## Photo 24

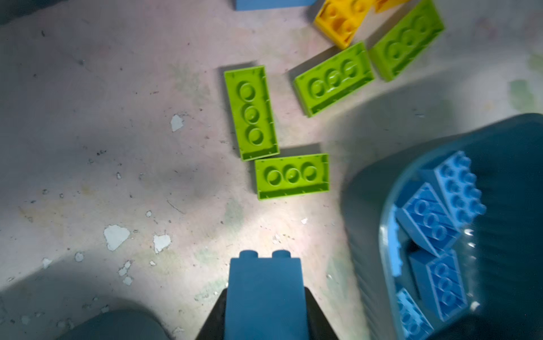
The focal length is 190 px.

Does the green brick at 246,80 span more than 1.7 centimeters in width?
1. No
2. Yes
2
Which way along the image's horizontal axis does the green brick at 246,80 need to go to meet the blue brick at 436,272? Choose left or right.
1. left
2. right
2
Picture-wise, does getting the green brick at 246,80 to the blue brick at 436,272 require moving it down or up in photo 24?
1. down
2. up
1
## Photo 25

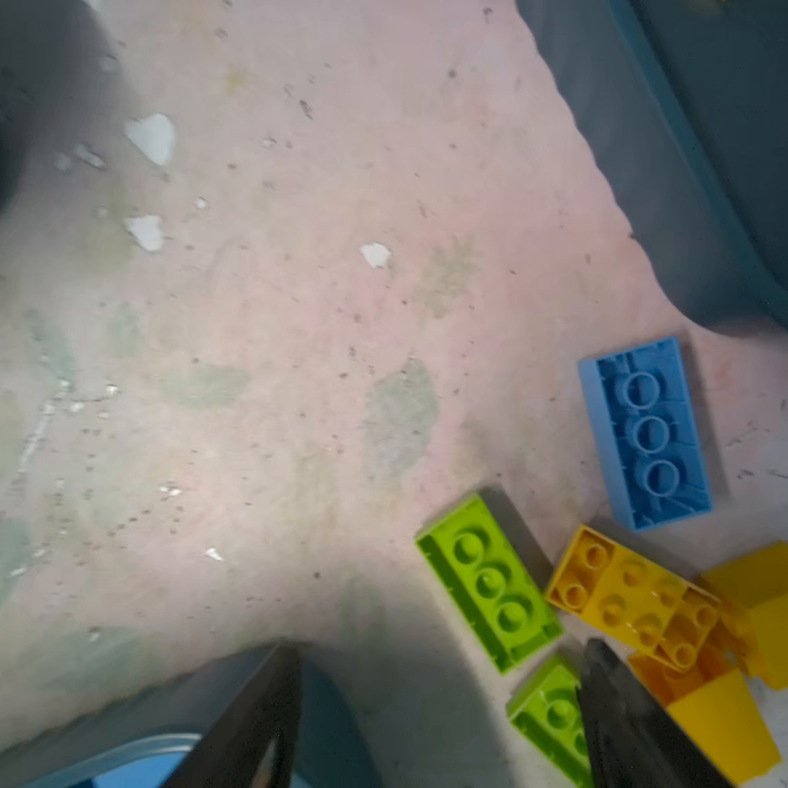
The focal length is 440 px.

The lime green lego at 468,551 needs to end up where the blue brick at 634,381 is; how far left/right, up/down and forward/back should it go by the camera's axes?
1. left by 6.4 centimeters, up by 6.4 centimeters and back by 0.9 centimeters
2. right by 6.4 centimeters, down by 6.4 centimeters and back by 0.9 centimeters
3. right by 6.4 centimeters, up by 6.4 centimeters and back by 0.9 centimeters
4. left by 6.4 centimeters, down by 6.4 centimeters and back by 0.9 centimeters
3
